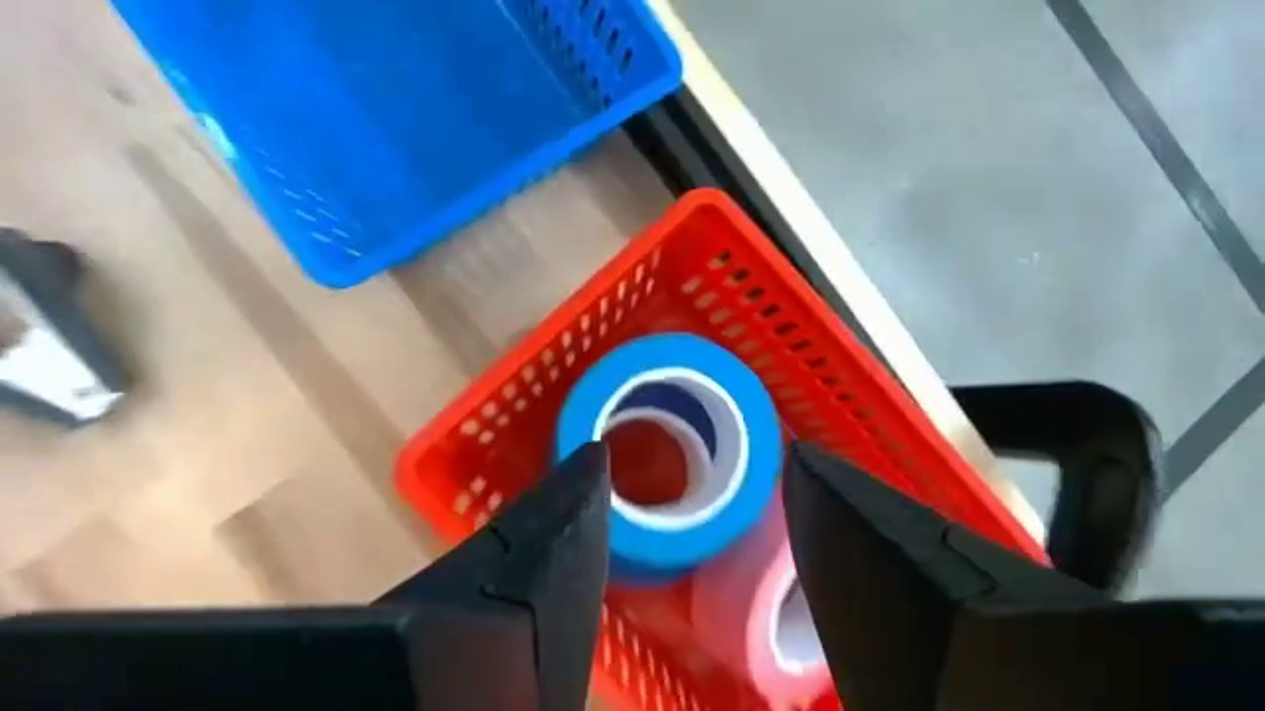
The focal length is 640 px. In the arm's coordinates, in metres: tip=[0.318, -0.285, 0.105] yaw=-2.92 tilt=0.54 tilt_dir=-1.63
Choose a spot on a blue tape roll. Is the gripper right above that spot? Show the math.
Blue tape roll: pixel (669, 455)
Going straight down, the gripper lands at: (630, 461)
Error right in the image: about 0.012 m
Error up in the image: about 0.002 m
Image right, in the arm's axes = (cos(yaw), sin(yaw)) = (cos(-2.92), sin(-2.92)) = (-0.976, -0.220)
Image up, in the arm's axes = (-sin(yaw), cos(yaw)) = (0.220, -0.976)
Move = error right * image right + error up * image up = 0.012 * (-0.976, -0.220) + 0.002 * (0.220, -0.976) = (-0.011, -0.005) m
New position = tip + move = (0.318, -0.285) + (-0.011, -0.005) = (0.307, -0.290) m
Length of the move = sqrt((-0.011)^2 + (-0.005)^2) = 0.012 m
Lined up (within 0.02 m)? 0.012 < 0.02, so yes
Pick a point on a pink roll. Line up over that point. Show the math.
Pink roll: pixel (761, 605)
Going straight down, the gripper lands at: (630, 461)
Error right in the image: about 0.031 m
Error up in the image: about -0.037 m
Image right, in the arm's axes = (cos(yaw), sin(yaw)) = (cos(-2.92), sin(-2.92)) = (-0.976, -0.220)
Image up, in the arm's axes = (-sin(yaw), cos(yaw)) = (0.220, -0.976)
Move = error right * image right + error up * image up = 0.031 * (-0.976, -0.220) + (-0.037) * (0.220, -0.976) = (-0.038, 0.029) m
New position = tip + move = (0.318, -0.285) + (-0.038, 0.029) = (0.280, -0.256) m
Length of the move = sqrt((-0.038)^2 + 0.029^2) = 0.048 m
Lined up before moving (within 0.02 m)? 0.048 >= 0.02, so no
